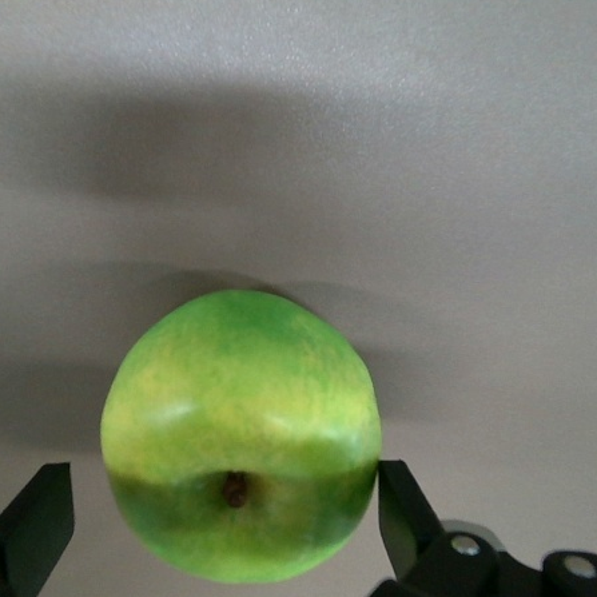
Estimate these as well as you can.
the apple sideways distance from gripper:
0.7 cm to the right
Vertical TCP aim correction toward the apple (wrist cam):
up
